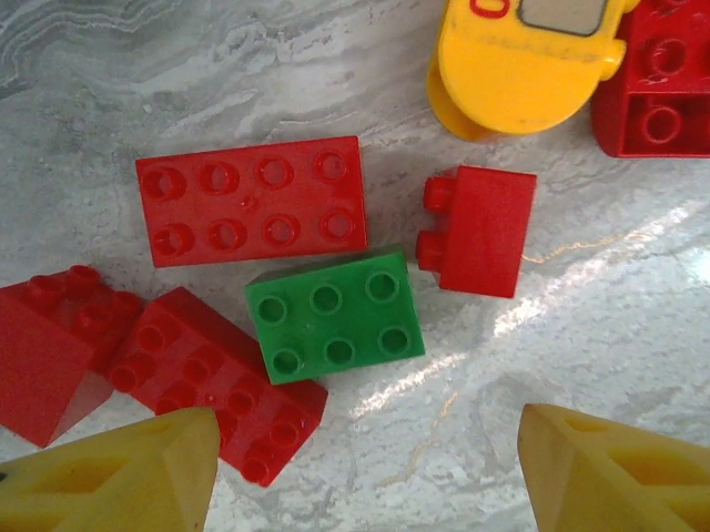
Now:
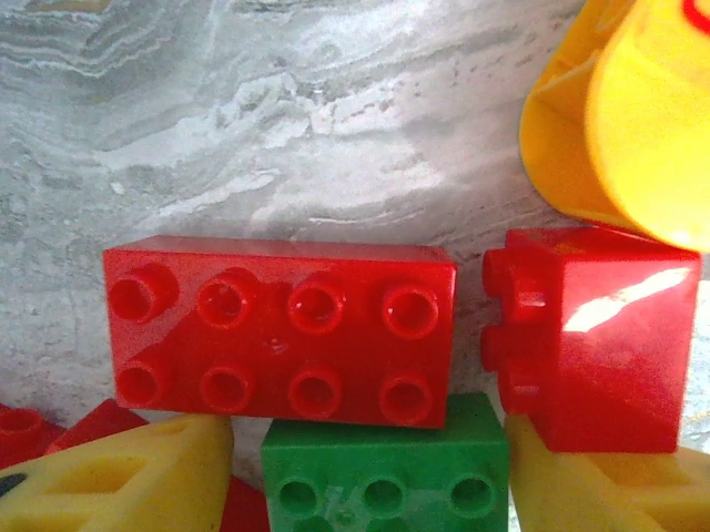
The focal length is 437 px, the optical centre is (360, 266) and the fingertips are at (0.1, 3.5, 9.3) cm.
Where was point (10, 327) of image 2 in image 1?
[73, 216]
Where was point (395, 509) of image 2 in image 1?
[334, 307]
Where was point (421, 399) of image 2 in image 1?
[346, 227]
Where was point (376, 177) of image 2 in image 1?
[323, 90]
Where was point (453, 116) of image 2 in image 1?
[371, 45]
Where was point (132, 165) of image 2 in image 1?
[157, 91]
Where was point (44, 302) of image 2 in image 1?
[96, 195]
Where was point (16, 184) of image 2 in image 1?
[77, 110]
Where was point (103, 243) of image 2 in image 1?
[138, 149]
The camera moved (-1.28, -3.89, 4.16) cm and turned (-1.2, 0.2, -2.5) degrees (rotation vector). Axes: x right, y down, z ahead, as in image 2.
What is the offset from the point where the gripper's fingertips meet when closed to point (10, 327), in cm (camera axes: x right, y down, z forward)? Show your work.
Same point in image 1: (73, 216)
Lens distortion: small
Corrected for the turn = (73, 216) rotated by (1.2, -0.2, 2.5) degrees = (73, 194)
Parallax in y = 194 − 327 = -133 px
Pixels from centre = 194 − 266 = -72 px
Depth = (focal length × move down − pixels from centre × move ahead) / parallax = (437 × (-3.89) − (-72) × 4.16) / (-133) = (-1699.93 − (-299.52)) / (-133) = -1400.41 / (-133) = 10.5 cm
Right of the camera = (x − centre x) × depth / focal length = (10 − 360) × 10.5 / 437 = -8.4 cm
Down from the camera = (y − centre y) × depth / focal length = (327 − 266) × 10.5 / 437 = 1.5 cm
Offset = (right, down, depth) − fingertips = (-8.4, 1.5, 10.5) − (0.1, 3.5, 9.3) = (-8.5, -2.0, 1.2) cm
Is that point where the fingertips would close? no
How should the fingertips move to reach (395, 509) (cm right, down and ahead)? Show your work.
Same point in image 1: (334, 307)
Lens distortion: small
Corrected for the turn = (334, 307) rotated by (1.2, -0.2, 2.5) degrees = (331, 297)
Parallax in y = 297 − 509 = -212 px
Pixels from centre = 297 − 266 = 31 px
Depth = (focal length × move down − pixels from centre × move ahead) / parallax = (437 × (-3.89) − 31 × 4.16) / (-212) = (-1699.93 − 128.96) / (-212) = -1828.89 / (-212) = 8.6 cm
Right of the camera = (x − centre x) × depth / focal length = (395 − 360) × 8.6 / 437 = 0.7 cm
Down from the camera = (y − centre y) × depth / focal length = (509 − 266) × 8.6 / 437 = 4.8 cm
Offset = (right, down, depth) − fingertips = (0.7, 4.8, 8.6) − (0.1, 3.5, 9.3) = (0.6, 1.3, -0.7) cm
Is that point where the fingertips would close? yes
